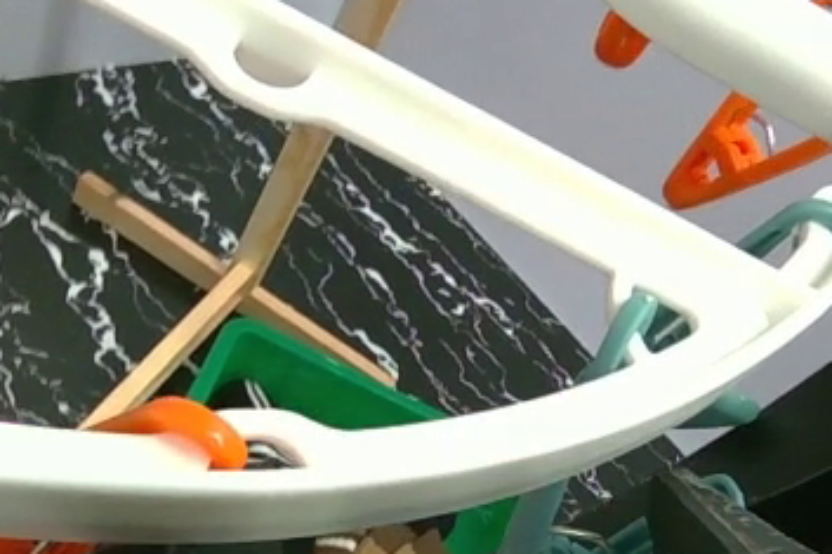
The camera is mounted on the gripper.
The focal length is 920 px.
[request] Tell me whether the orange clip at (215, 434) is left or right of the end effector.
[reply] Left for the orange clip at (215, 434).
